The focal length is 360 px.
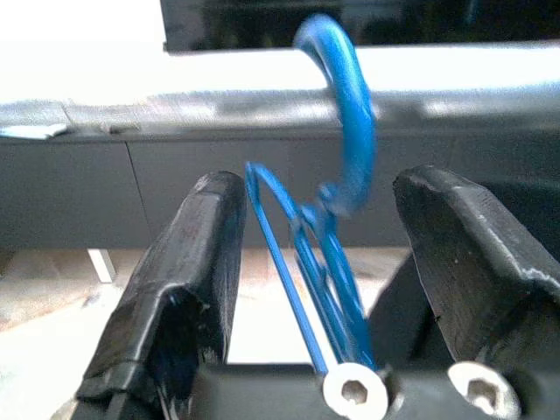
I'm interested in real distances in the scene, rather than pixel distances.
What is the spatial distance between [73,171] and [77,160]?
0.034 meters

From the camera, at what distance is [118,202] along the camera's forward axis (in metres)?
0.883

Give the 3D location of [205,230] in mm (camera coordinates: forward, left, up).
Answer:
(65, 14, -5)

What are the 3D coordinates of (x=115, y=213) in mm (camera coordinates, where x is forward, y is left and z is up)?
(900, 425, -22)

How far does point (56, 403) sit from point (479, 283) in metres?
1.076

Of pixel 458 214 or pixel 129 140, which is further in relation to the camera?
pixel 129 140

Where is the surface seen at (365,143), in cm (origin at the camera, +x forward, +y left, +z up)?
(8.1, -2.0, 1.4)

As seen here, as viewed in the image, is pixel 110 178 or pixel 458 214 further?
pixel 110 178

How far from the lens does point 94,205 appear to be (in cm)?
88.4

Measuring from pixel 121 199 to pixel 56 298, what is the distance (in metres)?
0.525

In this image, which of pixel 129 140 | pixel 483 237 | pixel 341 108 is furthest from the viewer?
pixel 129 140

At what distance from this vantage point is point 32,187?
853 mm

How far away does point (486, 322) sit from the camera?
0.063 m

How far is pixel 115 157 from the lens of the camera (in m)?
0.821

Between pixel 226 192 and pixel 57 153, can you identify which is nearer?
pixel 226 192

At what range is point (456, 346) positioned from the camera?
0.073 meters

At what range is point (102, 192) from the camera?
0.863m

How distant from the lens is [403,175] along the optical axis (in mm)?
98

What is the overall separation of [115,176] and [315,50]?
0.849m

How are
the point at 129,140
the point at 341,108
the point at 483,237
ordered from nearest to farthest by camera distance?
the point at 483,237 < the point at 341,108 < the point at 129,140

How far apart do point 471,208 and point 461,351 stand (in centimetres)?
2.9

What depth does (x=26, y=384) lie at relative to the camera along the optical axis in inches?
34.77

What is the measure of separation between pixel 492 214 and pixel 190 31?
3.222ft
